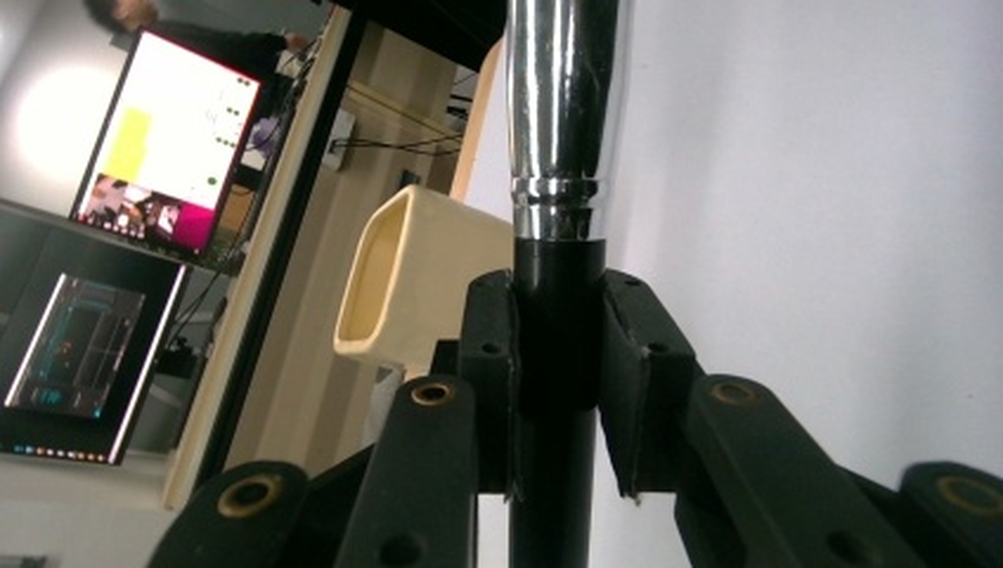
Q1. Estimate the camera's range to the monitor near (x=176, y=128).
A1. 1529 millimeters

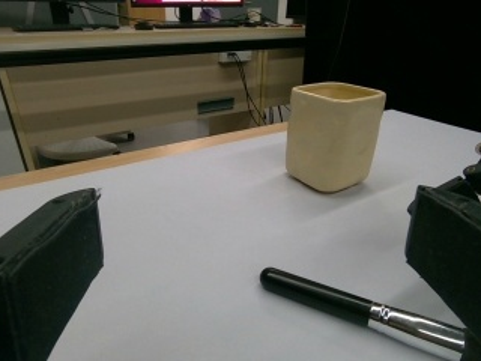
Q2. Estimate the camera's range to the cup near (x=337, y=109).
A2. 328 millimeters

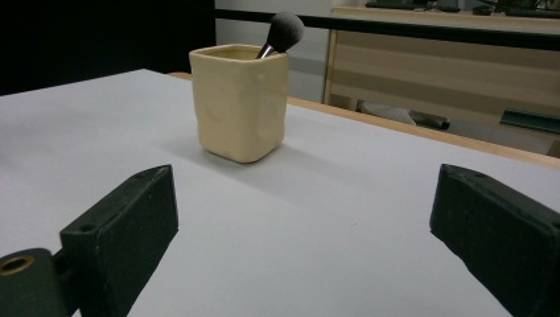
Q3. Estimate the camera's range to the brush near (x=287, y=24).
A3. 290 millimeters

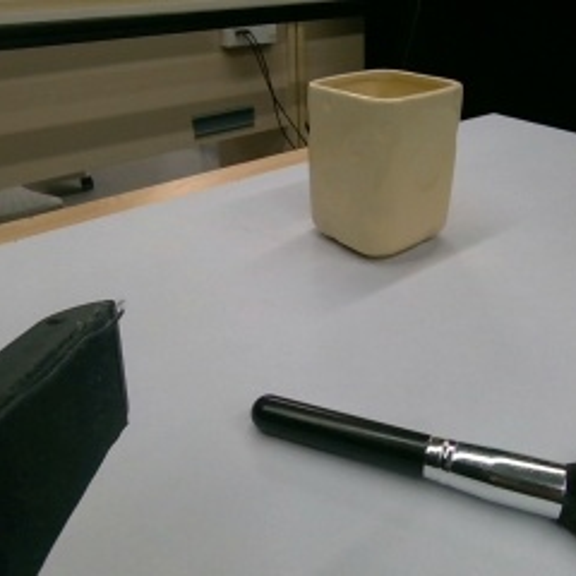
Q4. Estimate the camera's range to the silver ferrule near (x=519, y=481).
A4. 193 millimeters

